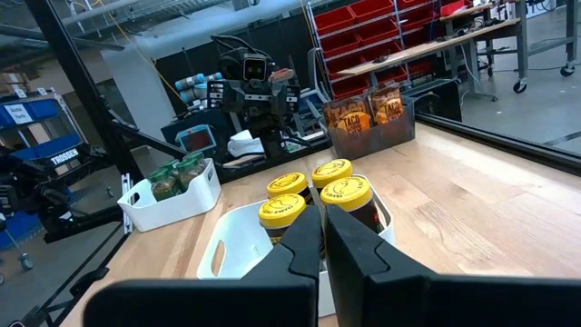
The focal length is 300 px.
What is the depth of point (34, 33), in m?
3.57
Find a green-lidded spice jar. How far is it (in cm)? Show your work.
Pixel: (166, 190)
Opposite edges: (158, 169), (169, 197)
Apparent size = √((169 − 158)² + (197 − 169)²) = 30 px
True size ≈ 6.4 cm
Distance from the camera = focal length × true size ÷ apparent size = 300 × 6.4 ÷ 30 = 64.0 cm
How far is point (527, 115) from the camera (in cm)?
254.7
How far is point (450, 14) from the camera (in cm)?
320.4
